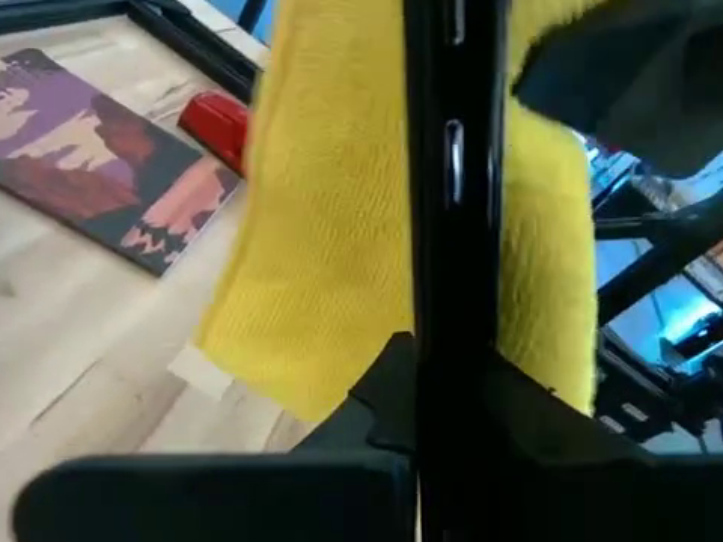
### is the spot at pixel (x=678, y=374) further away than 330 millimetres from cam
Yes.

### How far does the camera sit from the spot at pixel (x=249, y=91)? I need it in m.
0.677 metres.

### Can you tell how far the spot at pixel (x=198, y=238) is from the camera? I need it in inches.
18.6 inches.

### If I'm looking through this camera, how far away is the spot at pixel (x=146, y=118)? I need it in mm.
545 millimetres.

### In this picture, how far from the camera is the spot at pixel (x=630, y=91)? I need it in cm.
12.2 centimetres.

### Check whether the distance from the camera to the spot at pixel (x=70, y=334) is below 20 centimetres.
No.

